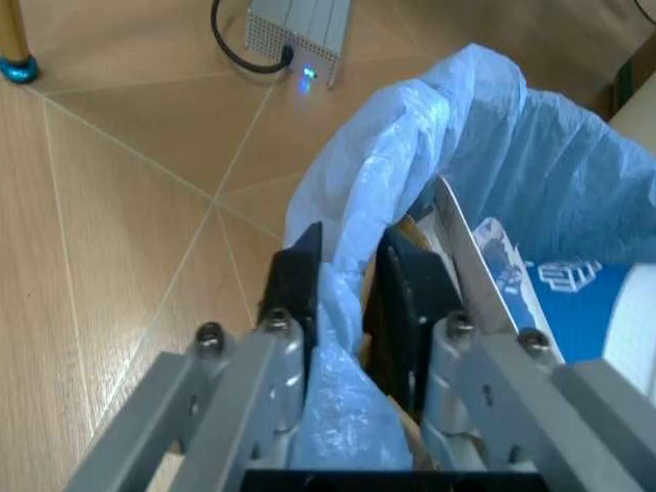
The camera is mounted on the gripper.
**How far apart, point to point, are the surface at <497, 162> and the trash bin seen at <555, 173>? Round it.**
0.03 m

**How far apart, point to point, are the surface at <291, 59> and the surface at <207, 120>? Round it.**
0.14 m

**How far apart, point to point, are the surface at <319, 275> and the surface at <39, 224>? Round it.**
0.34 m

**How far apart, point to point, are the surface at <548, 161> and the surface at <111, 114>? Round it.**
0.42 m

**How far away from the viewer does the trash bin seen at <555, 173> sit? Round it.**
0.18 m

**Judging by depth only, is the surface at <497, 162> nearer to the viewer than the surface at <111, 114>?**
yes

